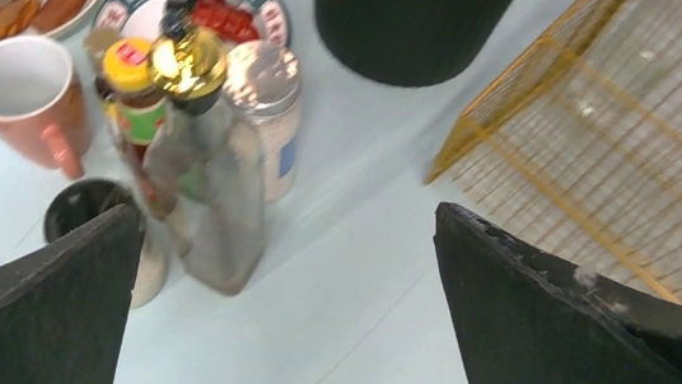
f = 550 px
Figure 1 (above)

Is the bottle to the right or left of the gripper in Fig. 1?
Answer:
Left
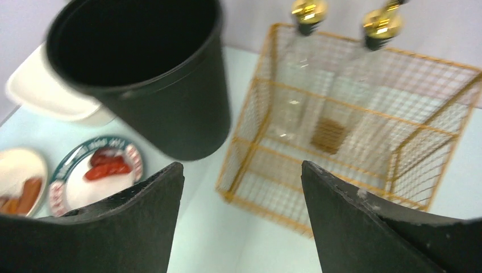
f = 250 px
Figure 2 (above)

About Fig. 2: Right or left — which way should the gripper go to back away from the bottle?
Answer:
Left
